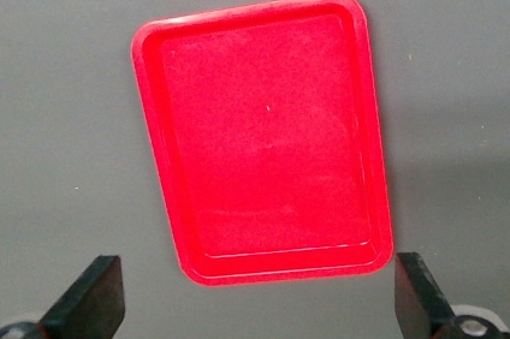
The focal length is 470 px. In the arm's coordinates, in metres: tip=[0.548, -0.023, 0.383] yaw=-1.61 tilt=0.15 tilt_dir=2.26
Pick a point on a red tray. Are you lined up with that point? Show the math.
Red tray: pixel (258, 91)
Going straight down, the gripper lands at: (319, 98)
Error right in the image ≈ -0.071 m
Error up in the image ≈ 0.009 m
Image right, in the arm's axes = (cos(yaw), sin(yaw)) = (cos(-1.61), sin(-1.61)) = (-0.039, -0.999)
Image up, in the arm's axes = (-sin(yaw), cos(yaw)) = (0.999, -0.039)
Move = error right × image right + error up × image up = -0.071 × (-0.039, -0.999) + 0.009 × (0.999, -0.039) = (0.012, 0.071) m
Target = tip + move = (0.548, -0.023) + (0.012, 0.071) = (0.560, 0.048) m
Length of the move = √(0.012² + 0.071²) = 0.072 m
Lined up (within 0.02 m)? 0.072 ≥ 0.02, so no
